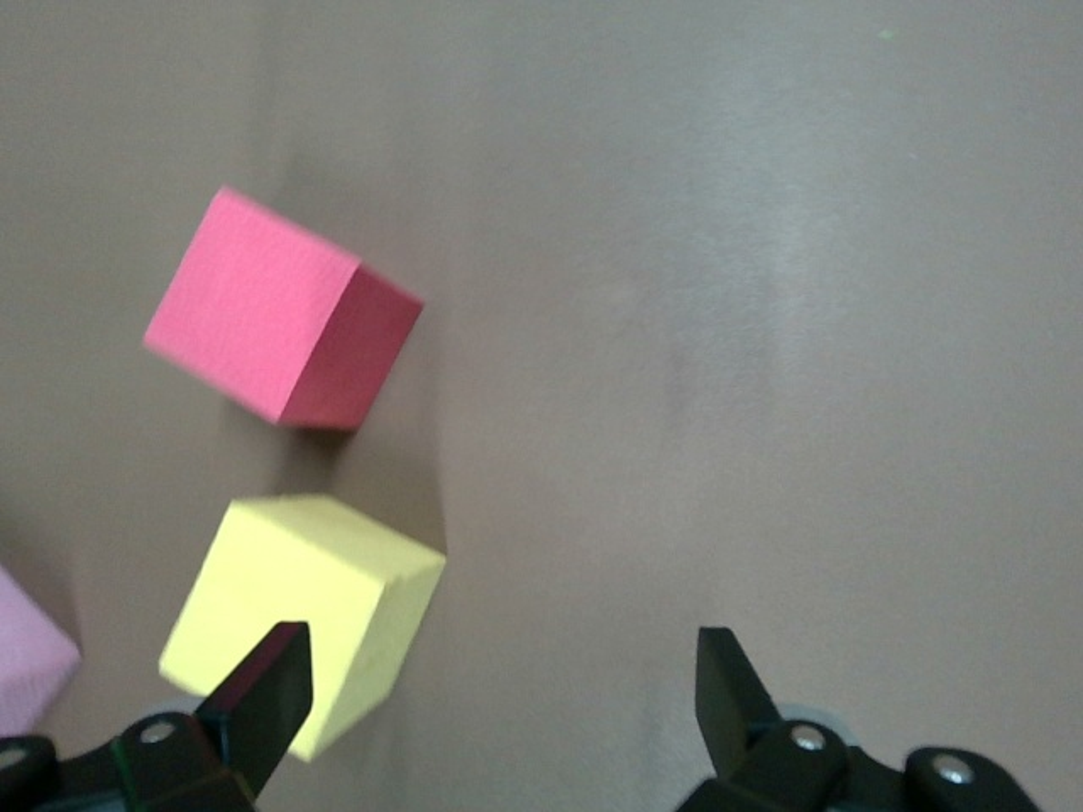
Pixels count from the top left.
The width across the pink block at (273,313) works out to 8cm.
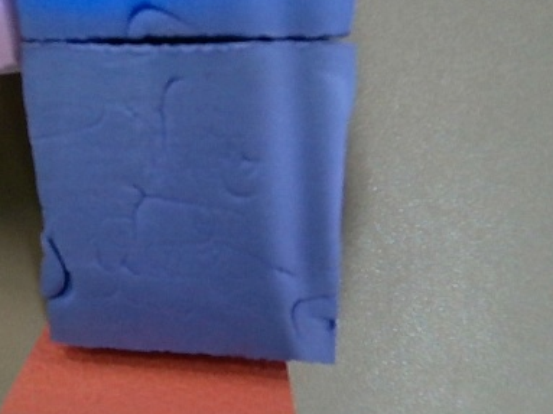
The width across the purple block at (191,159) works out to 6cm.
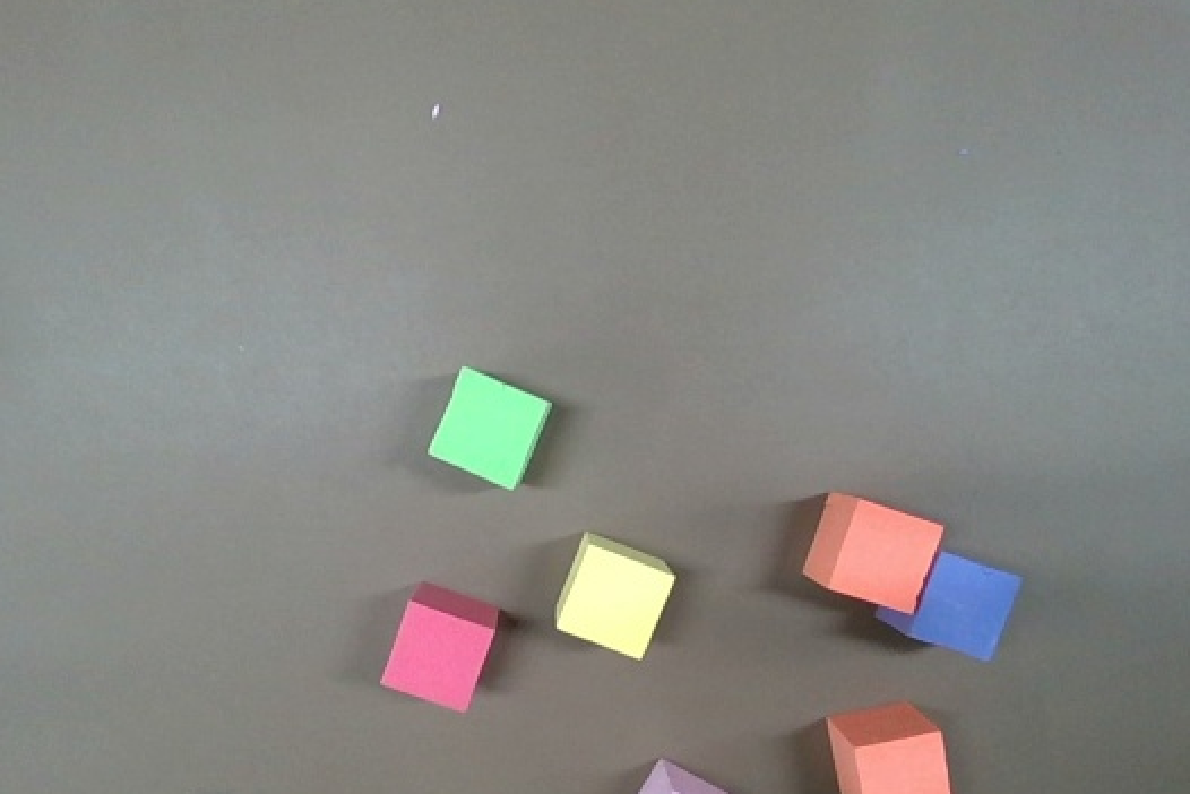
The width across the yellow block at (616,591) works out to 6cm.
